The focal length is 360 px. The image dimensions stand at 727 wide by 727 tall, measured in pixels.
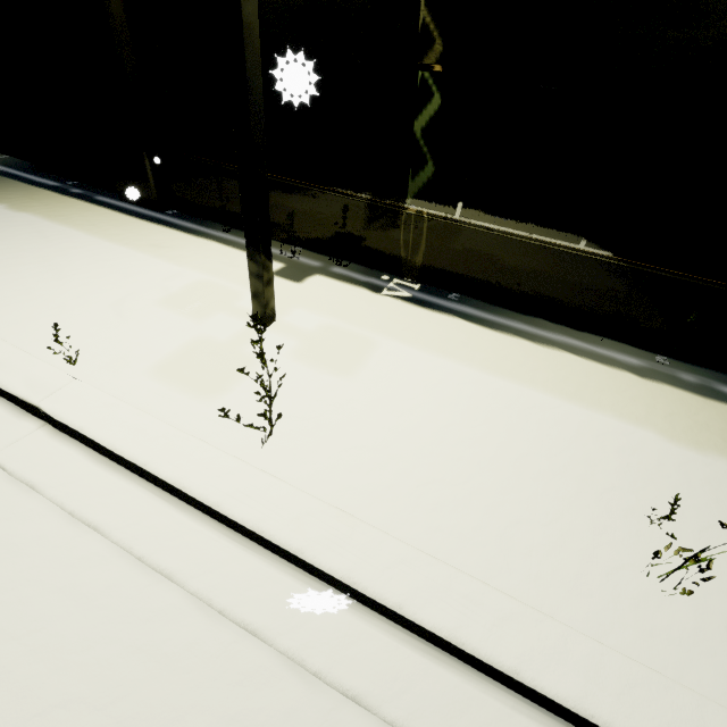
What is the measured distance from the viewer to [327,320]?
4219mm

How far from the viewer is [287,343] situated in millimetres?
3809

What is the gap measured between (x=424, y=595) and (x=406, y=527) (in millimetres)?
418

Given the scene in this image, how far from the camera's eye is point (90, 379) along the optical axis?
3.12m

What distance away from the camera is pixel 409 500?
256 cm

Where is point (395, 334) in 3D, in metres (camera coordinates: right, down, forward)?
(0.37, -0.33, 4.15)

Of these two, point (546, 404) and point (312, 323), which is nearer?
point (546, 404)

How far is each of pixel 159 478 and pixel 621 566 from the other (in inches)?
123

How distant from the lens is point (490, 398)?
3473mm

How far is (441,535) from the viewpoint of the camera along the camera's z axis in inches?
93.6

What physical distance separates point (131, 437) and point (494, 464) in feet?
9.09

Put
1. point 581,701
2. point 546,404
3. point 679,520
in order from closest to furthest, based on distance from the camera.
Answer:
point 581,701, point 679,520, point 546,404

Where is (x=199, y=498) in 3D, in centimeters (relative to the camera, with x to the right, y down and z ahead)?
(-109, 89, 241)

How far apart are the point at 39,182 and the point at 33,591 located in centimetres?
798

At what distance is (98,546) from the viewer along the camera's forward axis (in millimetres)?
2355

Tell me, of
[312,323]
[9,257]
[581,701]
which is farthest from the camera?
[9,257]

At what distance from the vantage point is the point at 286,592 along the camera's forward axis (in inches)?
86.7

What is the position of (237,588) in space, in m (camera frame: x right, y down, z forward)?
(-0.76, 1.36, 2.19)

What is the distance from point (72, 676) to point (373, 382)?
268cm

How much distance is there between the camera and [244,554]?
7.70 feet

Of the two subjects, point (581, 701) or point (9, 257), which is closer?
point (581, 701)

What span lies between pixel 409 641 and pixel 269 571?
0.92 metres

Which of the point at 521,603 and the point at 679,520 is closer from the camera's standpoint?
the point at 521,603
